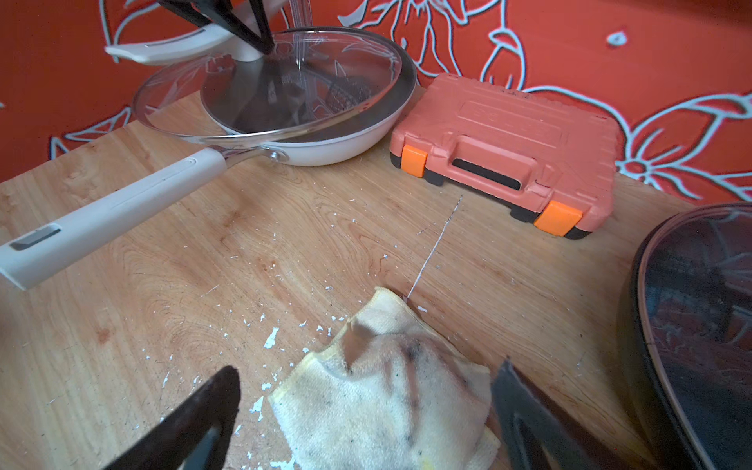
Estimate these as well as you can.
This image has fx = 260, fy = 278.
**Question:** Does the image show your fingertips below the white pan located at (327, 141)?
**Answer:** yes

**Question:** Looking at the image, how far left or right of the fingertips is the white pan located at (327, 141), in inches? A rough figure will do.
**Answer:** left 2 in

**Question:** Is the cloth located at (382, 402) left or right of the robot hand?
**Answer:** right

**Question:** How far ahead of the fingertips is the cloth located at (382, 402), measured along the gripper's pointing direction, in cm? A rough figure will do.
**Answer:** 8 cm

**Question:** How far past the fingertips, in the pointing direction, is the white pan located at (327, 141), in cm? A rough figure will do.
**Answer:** 26 cm

